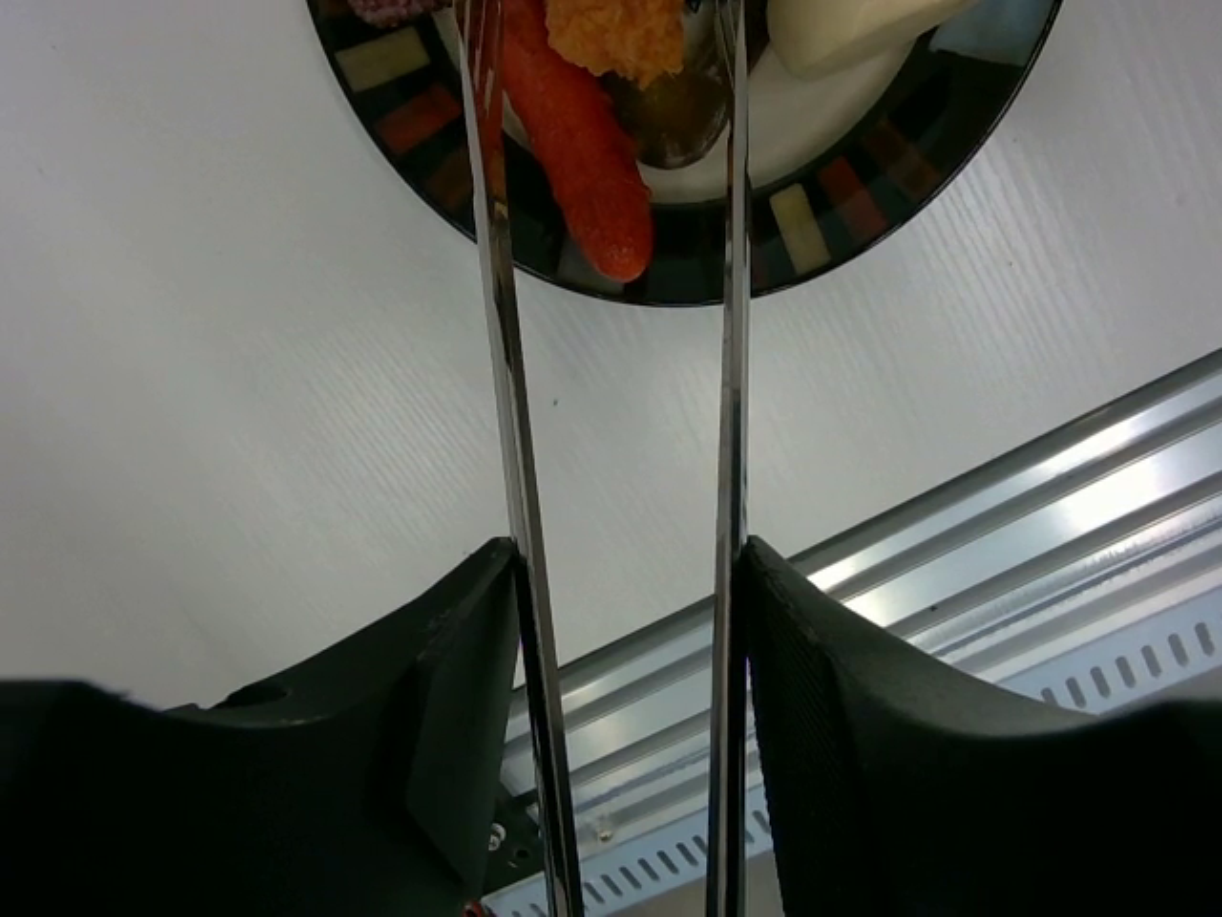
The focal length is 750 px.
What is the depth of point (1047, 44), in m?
0.238
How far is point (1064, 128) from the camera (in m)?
0.246
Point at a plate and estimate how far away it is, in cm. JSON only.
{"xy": [854, 148], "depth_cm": 23.7}
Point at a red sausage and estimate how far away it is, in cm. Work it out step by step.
Location: (579, 142)
Opposite edges: (535, 155), (613, 120)
Apparent size = √((613 − 535)² + (155 − 120)²) = 85 px
Actual size ≈ 2.6 cm
Depth = focal length × actual size ÷ apparent size = 750 × 2.6 ÷ 85 = 22.9 cm
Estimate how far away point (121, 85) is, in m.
0.253
